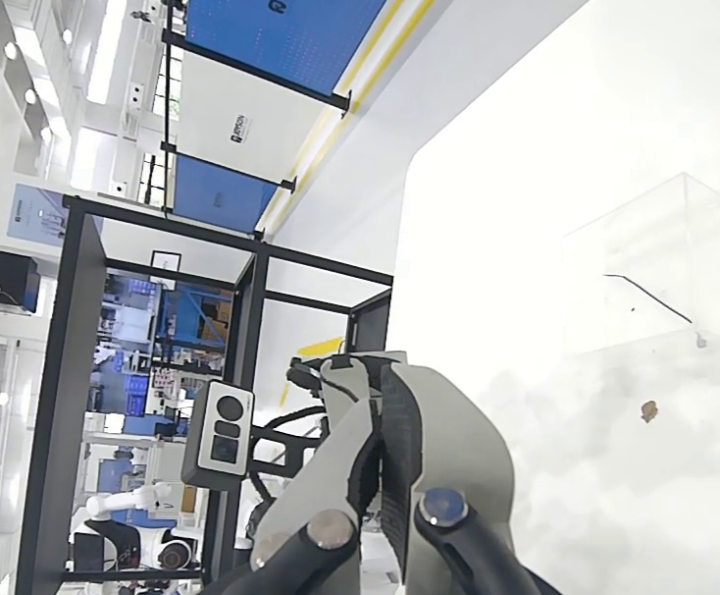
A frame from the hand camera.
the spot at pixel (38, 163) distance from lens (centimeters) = 466.8
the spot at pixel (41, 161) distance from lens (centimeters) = 468.3
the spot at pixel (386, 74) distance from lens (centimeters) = 265.5
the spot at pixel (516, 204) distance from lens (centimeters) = 48.1
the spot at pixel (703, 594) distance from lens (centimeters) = 22.5
